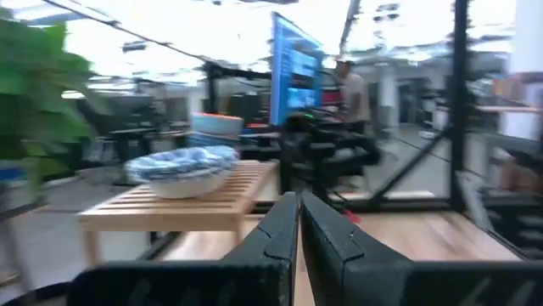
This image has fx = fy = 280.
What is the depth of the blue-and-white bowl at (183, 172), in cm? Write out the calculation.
Physical span ≈ 15.3 cm
Opposite edges: (132, 178), (231, 168)
Span in the image = √((231 − 132)² + (178 − 168)²) = 100 px
Distance = focal length × physical span / span in the image = 280 × 15.3 / 100 = 42.8 cm
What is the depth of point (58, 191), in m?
4.66
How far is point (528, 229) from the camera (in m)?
0.66
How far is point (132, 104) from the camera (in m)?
4.63
